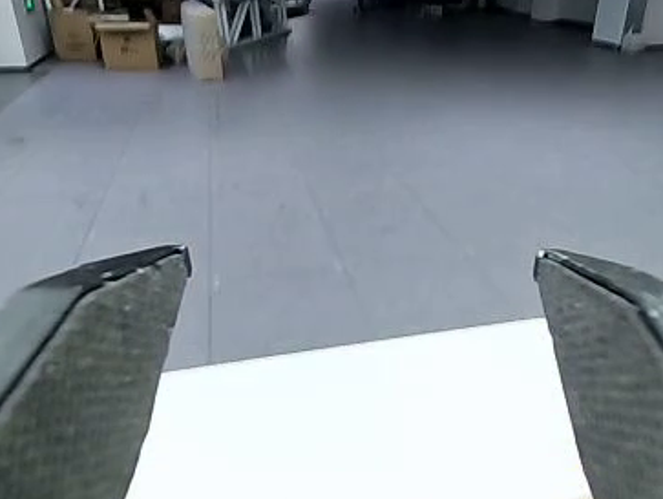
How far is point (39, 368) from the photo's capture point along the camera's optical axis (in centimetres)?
6.5

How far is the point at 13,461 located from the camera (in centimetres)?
6.3

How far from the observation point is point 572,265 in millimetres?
88

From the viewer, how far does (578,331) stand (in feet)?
0.27

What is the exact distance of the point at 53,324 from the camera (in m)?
0.07

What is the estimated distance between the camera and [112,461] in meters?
0.08

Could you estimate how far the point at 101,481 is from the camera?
0.08 metres

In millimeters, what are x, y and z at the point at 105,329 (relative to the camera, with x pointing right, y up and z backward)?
(-30, -11, -76)

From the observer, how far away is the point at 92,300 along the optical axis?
74 mm

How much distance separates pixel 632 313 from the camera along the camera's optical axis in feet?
0.22

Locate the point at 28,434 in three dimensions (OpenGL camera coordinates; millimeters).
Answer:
(-33, -20, -64)
